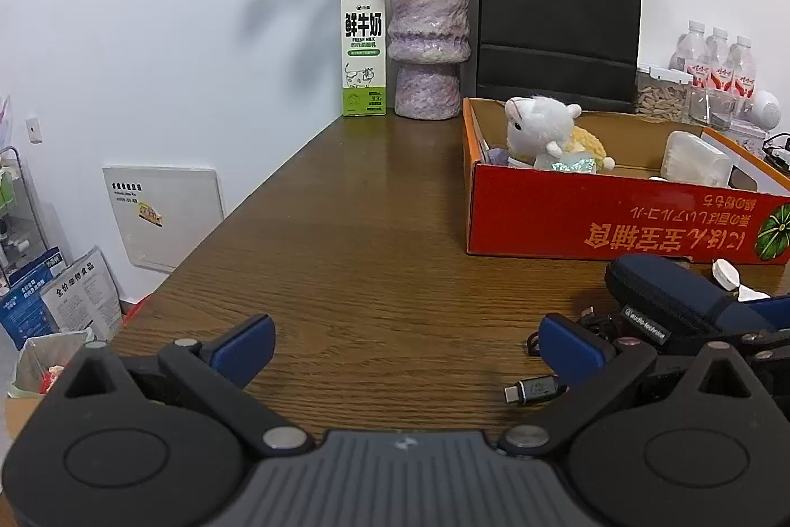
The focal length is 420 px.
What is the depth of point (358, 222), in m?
0.353
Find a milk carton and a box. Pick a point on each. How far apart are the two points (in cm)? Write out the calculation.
Milk carton: pixel (362, 1), depth ≈ 60.4 cm
Box: pixel (520, 212), depth ≈ 28.1 cm
Offset across the image ≈ 37.2 cm
Depth offset = 60.4 - 28.1 = 32.3 cm
Total distance = √(offset across the image² + depth offset²) = √(37.2² + 32.3²) = 49.3 cm
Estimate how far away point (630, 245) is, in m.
0.283
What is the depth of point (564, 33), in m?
0.564
